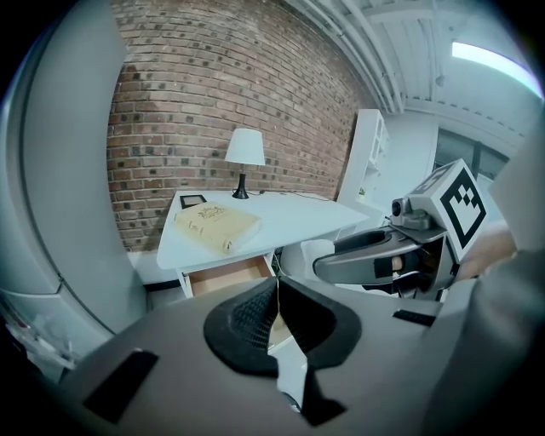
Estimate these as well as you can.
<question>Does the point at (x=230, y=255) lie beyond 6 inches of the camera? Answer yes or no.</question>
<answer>Yes</answer>
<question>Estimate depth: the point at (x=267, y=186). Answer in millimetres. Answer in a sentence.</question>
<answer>Along the camera's viewing axis, the point at (x=267, y=186) is 997 millimetres out.</answer>
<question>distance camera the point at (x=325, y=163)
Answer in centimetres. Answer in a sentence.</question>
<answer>The camera sees the point at (x=325, y=163) at a depth of 128.3 centimetres.</answer>
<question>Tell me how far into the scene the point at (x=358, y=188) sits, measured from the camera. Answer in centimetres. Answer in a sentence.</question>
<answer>The z-distance from the camera to the point at (x=358, y=188) is 136.0 centimetres.</answer>
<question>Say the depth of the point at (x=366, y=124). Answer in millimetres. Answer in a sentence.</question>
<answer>The distance from the camera to the point at (x=366, y=124) is 1144 millimetres.</answer>
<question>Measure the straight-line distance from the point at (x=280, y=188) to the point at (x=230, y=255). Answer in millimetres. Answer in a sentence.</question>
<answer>distance from the point at (x=280, y=188) to the point at (x=230, y=255) is roughly 863 millimetres</answer>
